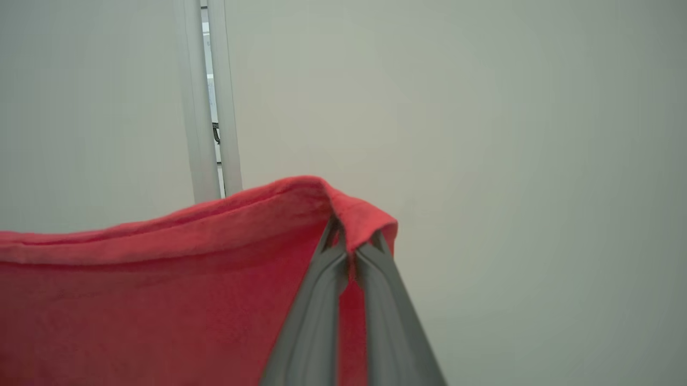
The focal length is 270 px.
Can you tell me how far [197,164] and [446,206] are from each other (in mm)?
449

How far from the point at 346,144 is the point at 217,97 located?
0.794ft

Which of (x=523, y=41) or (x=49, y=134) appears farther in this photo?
(x=49, y=134)

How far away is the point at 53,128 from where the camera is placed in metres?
0.471

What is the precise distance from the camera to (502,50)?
431 millimetres

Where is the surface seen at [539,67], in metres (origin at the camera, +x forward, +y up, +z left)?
(0.431, 0.207, -0.328)

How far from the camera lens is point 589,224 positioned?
446mm

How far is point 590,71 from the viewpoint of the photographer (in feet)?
1.400

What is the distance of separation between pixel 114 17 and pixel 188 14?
0.146 m

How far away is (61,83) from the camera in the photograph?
18.24 inches

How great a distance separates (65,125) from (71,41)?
15.6 centimetres

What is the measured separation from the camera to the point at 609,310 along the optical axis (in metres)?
0.447

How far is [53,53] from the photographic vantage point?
45.9cm

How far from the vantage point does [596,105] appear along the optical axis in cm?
43.1

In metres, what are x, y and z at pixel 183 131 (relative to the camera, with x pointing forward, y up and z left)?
(0.467, 0.107, 0.284)

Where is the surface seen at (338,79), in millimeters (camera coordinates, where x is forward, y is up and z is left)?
(447, 190, 8)

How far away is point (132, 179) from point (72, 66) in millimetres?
240

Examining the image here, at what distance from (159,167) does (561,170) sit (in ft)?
2.316

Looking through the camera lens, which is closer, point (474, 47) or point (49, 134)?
point (474, 47)

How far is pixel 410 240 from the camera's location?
0.461 metres

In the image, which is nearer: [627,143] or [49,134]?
[627,143]
